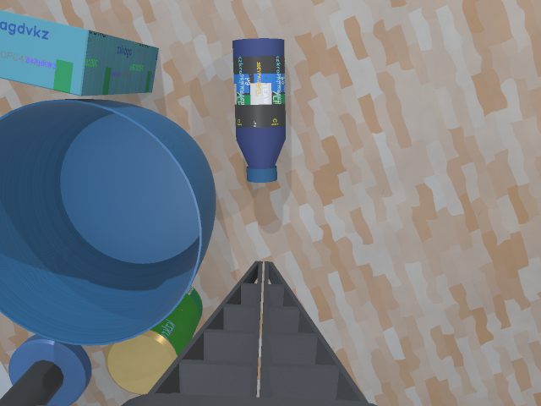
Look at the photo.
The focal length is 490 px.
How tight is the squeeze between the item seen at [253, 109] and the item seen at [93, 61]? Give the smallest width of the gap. 3 inches
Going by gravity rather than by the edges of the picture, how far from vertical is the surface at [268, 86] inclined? 66°
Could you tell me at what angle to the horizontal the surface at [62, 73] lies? 0°
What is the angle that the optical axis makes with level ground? 76°
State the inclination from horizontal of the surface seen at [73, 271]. 82°
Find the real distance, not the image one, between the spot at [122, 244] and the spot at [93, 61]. 10 inches
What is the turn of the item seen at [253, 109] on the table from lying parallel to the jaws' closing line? 86°
